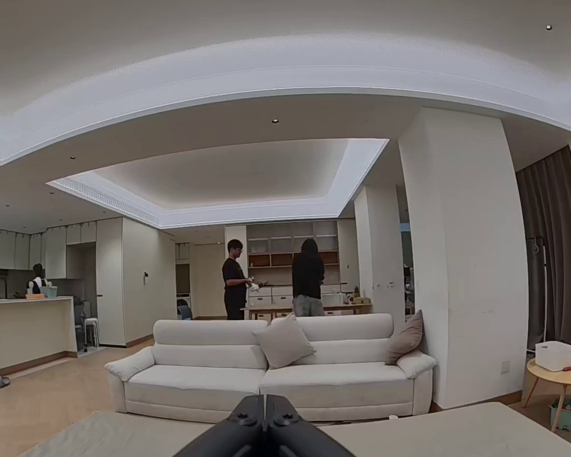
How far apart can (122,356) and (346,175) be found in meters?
4.482

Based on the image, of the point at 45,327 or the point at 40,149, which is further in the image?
the point at 45,327

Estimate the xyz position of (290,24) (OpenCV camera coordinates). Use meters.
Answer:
(0.054, -1.377, 1.688)

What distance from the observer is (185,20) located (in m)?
1.546

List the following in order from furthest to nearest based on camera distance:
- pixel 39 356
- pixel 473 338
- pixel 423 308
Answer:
pixel 39 356 → pixel 423 308 → pixel 473 338

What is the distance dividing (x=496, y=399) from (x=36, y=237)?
26.630ft

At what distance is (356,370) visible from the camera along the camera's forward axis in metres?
2.110

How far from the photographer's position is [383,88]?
1962 millimetres

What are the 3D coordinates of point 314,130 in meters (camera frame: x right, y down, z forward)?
(0.256, -0.868, 2.510)

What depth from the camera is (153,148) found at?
8.319 feet

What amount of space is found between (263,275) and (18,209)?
468.8cm

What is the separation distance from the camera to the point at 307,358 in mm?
2391

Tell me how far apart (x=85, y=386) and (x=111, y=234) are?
307.7cm

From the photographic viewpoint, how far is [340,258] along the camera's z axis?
5686 mm

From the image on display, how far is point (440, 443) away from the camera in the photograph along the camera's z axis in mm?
770

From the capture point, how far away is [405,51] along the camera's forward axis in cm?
188.3

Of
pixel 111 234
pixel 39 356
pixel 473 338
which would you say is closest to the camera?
pixel 473 338

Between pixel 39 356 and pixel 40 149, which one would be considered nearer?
pixel 40 149

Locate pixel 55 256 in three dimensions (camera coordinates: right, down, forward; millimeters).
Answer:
(-4670, 404, 4749)

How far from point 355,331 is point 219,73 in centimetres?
243.9

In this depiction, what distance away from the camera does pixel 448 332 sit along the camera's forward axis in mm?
1766

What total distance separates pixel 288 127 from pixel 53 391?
3.571m

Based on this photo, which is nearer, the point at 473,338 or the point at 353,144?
the point at 473,338
